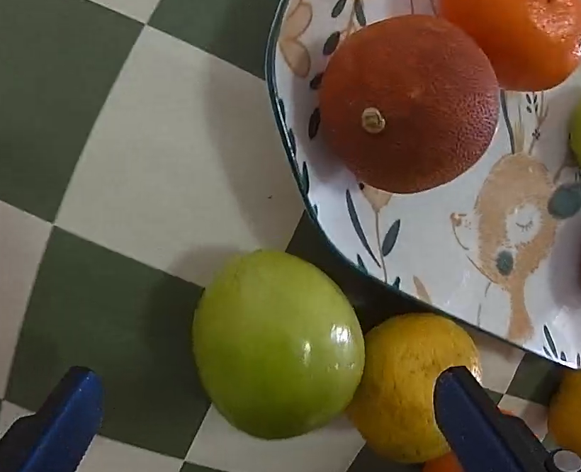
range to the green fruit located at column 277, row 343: 4.4 inches
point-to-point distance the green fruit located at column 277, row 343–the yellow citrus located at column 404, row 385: 1.9 inches
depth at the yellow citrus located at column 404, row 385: 5.1 inches
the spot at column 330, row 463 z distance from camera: 7.2 inches
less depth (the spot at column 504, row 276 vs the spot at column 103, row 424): the spot at column 103, row 424
